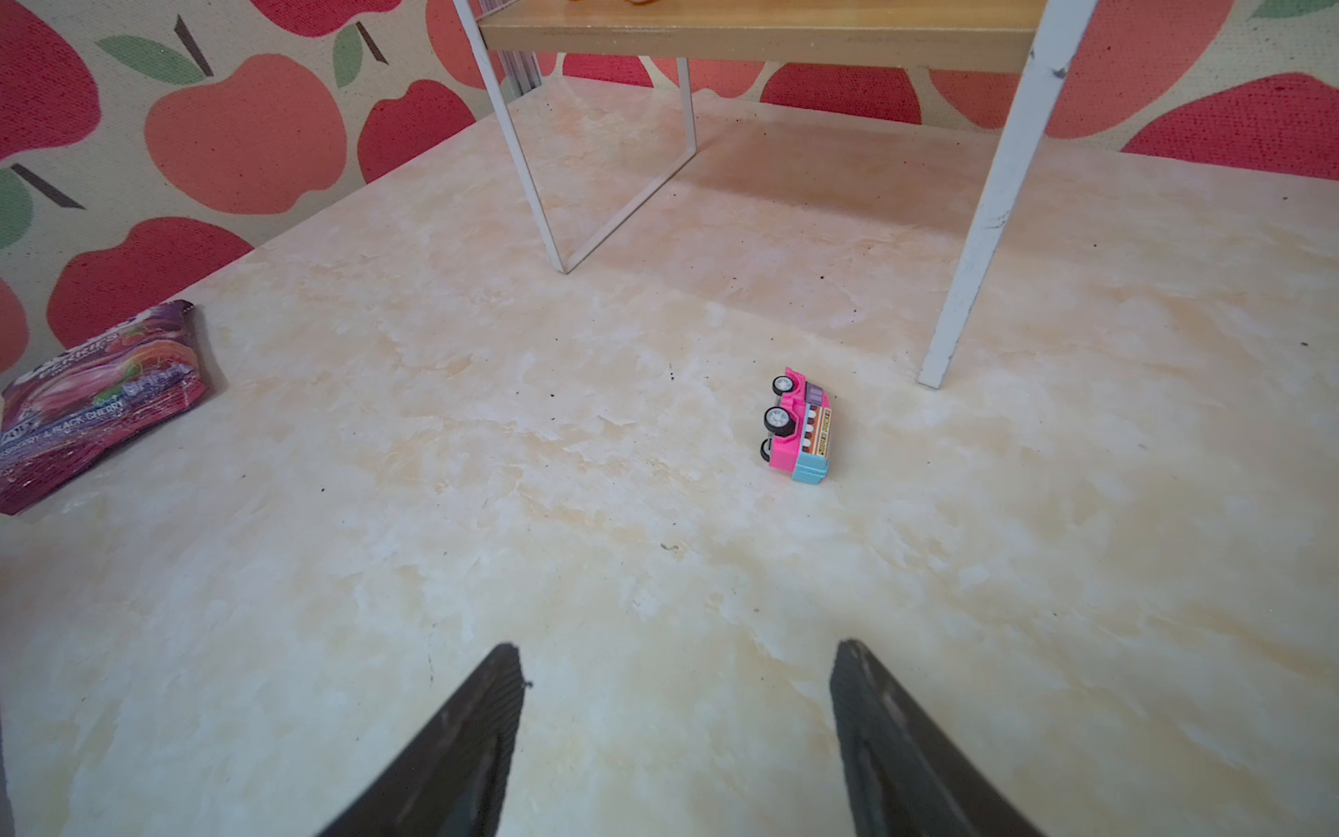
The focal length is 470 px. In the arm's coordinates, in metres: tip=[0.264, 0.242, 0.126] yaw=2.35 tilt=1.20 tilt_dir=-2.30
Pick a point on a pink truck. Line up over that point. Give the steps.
Pink truck: at (797, 427)
Spot straight below the gripper: (720, 757)
Error right in the image ≈ 0.048 m
Error up in the image ≈ 0.123 m
Image right, in the arm's axes = (cos(yaw), sin(yaw)) = (cos(2.35), sin(2.35)) = (-0.703, 0.711)
Image up, in the arm's axes = (-sin(yaw), cos(yaw)) = (-0.711, -0.703)
Move = error right × image right + error up × image up = 0.048 × (-0.703, 0.711) + 0.123 × (-0.711, -0.703) = (-0.121, -0.052) m
New position = tip + move = (0.264, 0.242) + (-0.121, -0.052) = (0.143, 0.190) m
Length of the move = √((-0.121)² + (-0.052)²) = 0.132 m
Lined up to begin with (within 0.02 m)? 0.132 ≥ 0.02, so no
